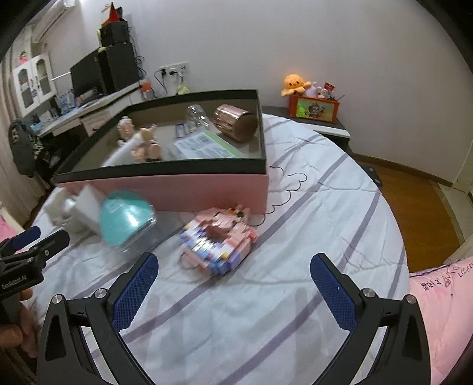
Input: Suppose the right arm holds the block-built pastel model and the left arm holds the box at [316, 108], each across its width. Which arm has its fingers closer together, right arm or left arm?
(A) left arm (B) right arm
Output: B
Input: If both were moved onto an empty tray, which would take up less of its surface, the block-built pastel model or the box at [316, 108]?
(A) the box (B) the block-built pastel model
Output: B
